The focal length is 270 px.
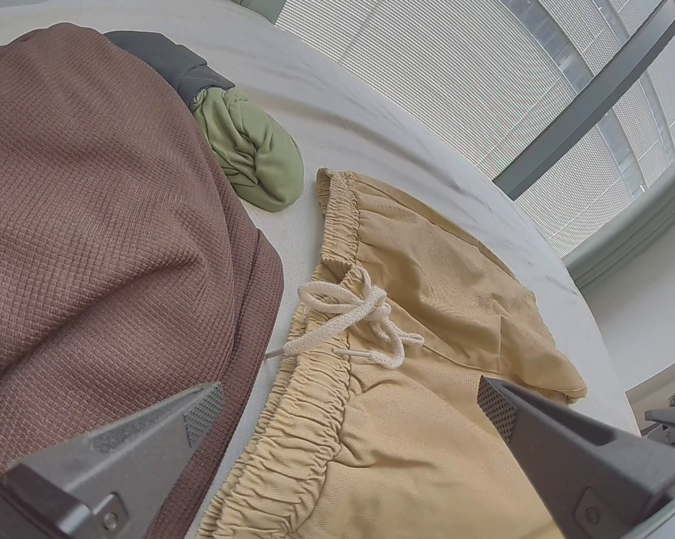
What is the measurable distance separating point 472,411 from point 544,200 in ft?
5.049

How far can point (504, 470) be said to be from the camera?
0.459ft

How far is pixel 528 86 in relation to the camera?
0.931m

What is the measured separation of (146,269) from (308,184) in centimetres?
19.9

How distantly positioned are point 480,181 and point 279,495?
3.411 feet

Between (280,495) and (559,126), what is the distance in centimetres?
164.0

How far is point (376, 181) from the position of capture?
0.316 metres

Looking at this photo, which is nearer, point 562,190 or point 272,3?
point 272,3

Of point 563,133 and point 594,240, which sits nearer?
point 563,133

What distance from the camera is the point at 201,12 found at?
0.441m

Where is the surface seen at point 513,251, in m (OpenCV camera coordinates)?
(0.421, -0.039, 0.584)

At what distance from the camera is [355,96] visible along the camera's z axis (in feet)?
2.018

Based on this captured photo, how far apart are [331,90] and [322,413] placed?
1.987 feet

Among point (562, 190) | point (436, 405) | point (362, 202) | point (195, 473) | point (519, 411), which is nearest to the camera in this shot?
point (519, 411)

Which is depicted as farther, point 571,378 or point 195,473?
point 571,378

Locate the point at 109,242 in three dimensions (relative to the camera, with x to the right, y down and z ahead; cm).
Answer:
(-9.4, -1.0, 9.3)

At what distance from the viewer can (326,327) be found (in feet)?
0.452

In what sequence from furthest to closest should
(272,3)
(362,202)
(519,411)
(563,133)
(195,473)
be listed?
1. (563,133)
2. (272,3)
3. (362,202)
4. (195,473)
5. (519,411)

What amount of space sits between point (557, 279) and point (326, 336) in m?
0.986

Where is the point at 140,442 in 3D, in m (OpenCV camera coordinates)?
(-0.046, 0.042, 0.050)

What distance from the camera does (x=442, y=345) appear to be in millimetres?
231

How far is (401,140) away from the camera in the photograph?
557 millimetres

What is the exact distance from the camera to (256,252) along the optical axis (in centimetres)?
18.0
